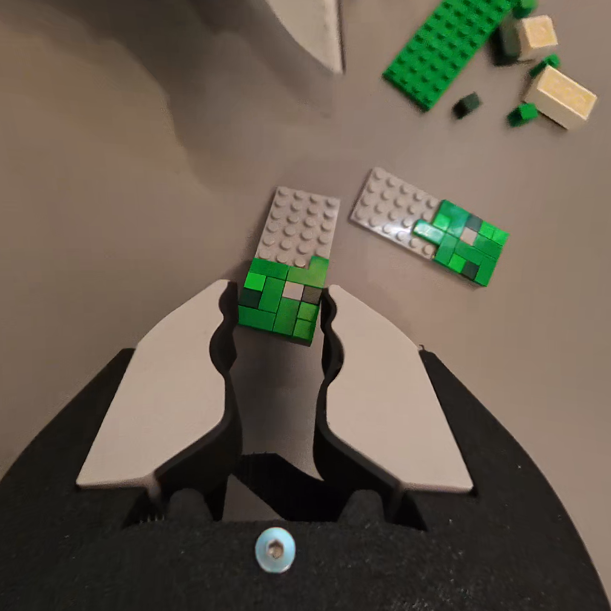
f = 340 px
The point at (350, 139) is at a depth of 18.7 cm.
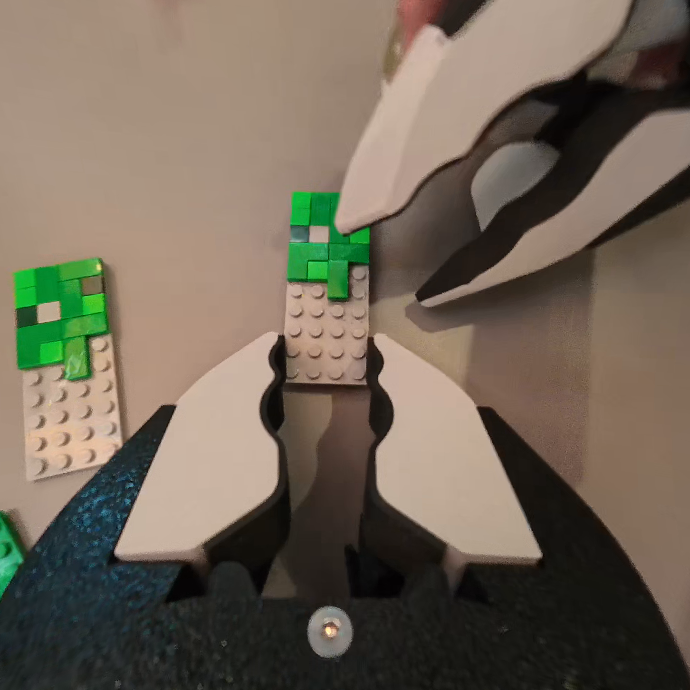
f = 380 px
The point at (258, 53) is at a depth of 19.9 cm.
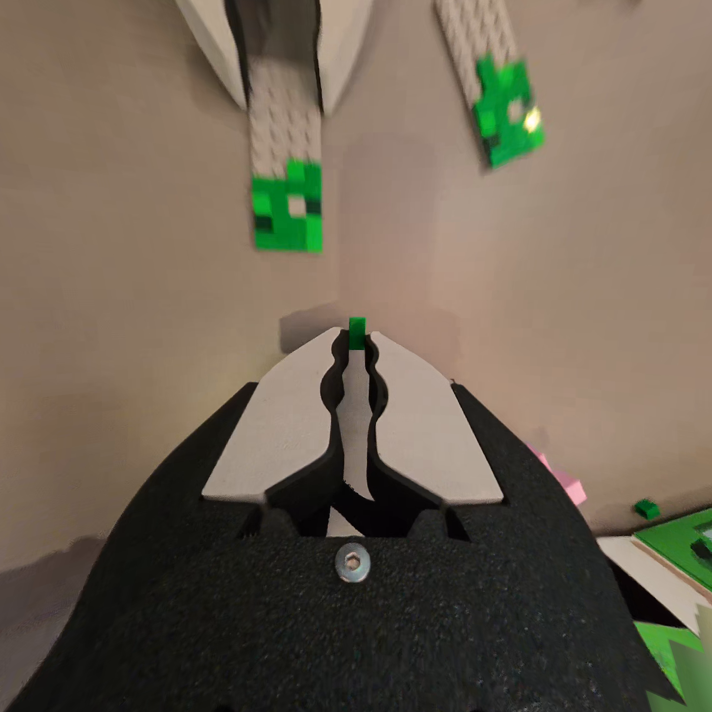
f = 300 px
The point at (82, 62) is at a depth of 12.7 cm.
